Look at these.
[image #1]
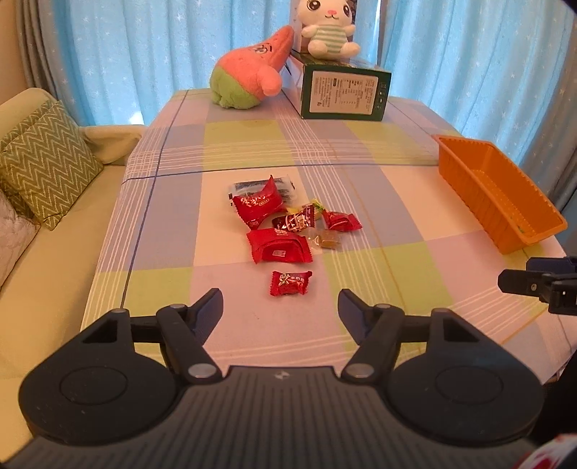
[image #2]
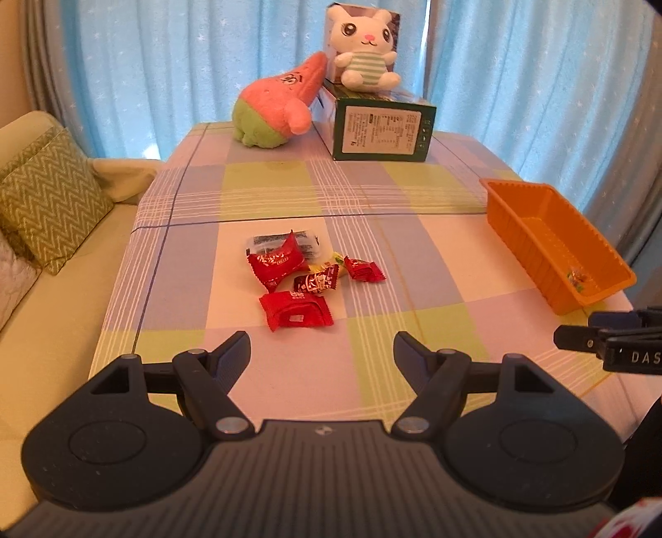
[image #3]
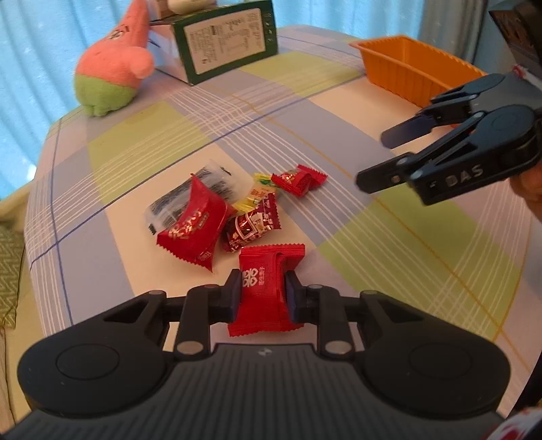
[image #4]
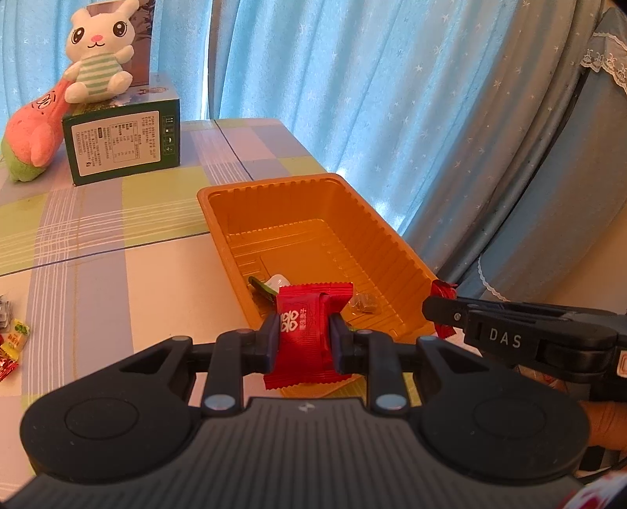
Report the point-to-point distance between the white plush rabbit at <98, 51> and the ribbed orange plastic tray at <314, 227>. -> Roughly 17.7 in in a straight line.
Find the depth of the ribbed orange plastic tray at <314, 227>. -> Roughly 16.9 in from the viewpoint.
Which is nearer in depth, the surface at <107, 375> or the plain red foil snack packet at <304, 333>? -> The surface at <107, 375> is nearer.
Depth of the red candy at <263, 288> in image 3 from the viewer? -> Depth: 5.5 in.
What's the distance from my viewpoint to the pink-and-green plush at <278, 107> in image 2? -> The depth is 20.7 in.
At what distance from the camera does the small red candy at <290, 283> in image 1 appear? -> About 10.1 in.
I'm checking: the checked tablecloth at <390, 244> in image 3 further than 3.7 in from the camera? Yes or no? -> Yes
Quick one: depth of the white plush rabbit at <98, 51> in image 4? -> Somewhere near 11.2 in.
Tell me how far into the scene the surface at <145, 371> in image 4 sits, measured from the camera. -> 3.0 in or so.
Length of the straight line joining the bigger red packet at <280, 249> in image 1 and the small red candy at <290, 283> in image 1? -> About 1.7 in.
